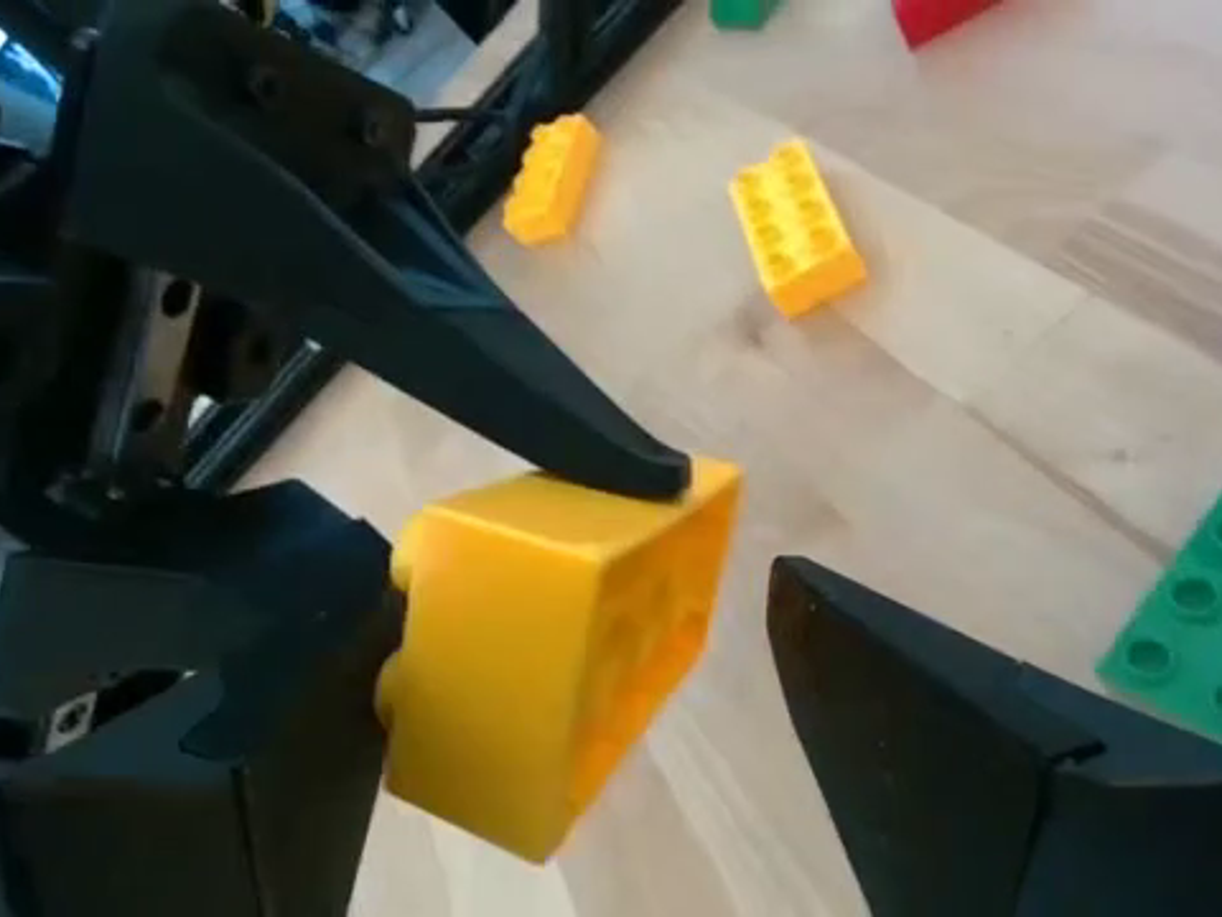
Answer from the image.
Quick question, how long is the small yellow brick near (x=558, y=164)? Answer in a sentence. In real life, the small yellow brick near (x=558, y=164) is about 7.3 cm long.
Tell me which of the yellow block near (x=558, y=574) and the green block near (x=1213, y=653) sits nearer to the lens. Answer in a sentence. In the comparison between the yellow block near (x=558, y=574) and the green block near (x=1213, y=653), the closer to the camera is the yellow block.
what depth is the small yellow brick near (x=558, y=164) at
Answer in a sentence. The distance between the lens and the small yellow brick near (x=558, y=164) is 41.8 cm.
